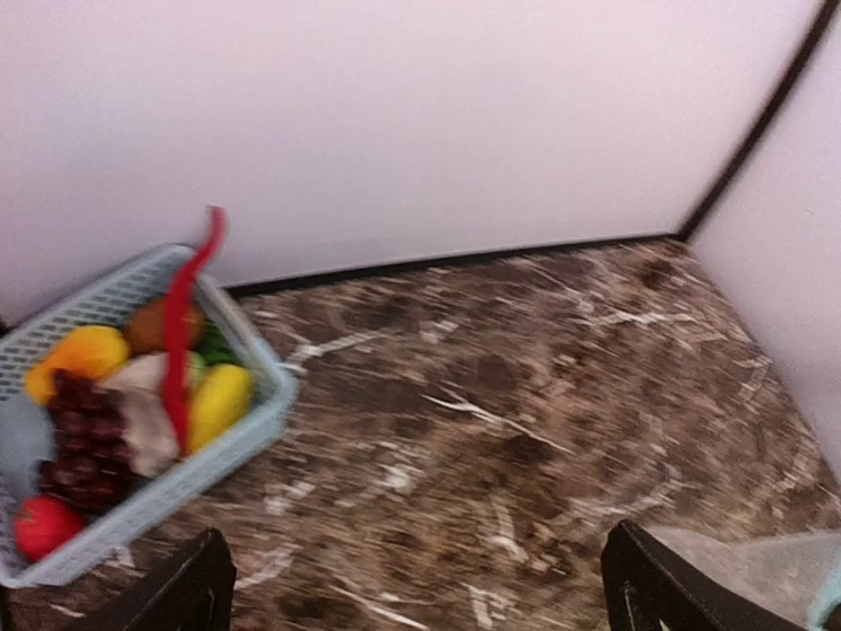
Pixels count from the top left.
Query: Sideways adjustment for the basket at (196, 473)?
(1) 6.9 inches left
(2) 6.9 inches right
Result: 1
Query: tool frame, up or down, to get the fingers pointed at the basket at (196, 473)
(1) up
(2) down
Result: 2
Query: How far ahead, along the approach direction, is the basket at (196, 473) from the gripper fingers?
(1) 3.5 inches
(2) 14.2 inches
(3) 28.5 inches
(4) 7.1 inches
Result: 4
